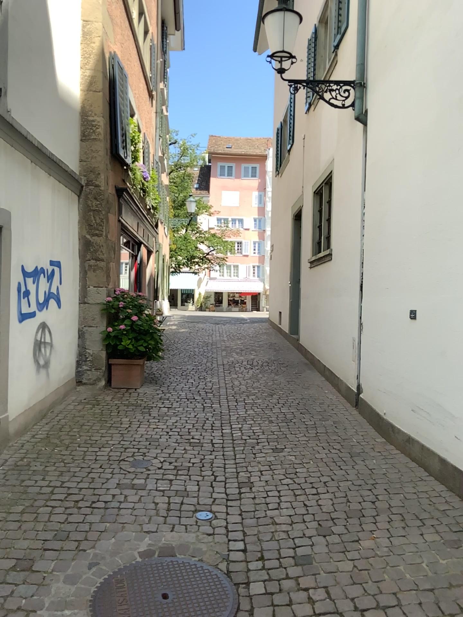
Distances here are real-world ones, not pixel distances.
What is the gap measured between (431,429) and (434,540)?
3.51 feet

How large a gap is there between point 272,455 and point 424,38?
368cm

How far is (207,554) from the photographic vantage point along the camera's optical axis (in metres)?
2.94

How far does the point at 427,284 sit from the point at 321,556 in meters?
2.24

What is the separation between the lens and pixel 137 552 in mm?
2938

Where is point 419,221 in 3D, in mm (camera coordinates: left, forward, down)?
(-1536, 4215, -698)

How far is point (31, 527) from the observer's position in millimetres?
3117

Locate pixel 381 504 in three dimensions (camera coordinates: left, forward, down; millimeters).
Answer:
(-1000, 3457, 1327)

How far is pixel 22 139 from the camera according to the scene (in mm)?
4586

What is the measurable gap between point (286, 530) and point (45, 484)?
5.82 ft

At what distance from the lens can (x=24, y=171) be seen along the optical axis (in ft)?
15.6

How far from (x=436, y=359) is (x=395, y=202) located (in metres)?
1.60

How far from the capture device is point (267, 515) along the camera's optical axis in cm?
337

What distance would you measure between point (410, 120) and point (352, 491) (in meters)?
3.10

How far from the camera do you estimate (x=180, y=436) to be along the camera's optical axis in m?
4.90

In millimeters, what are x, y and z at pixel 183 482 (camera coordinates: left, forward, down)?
(372, 3879, 1325)

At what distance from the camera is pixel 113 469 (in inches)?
159

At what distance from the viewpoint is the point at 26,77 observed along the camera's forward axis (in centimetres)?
483
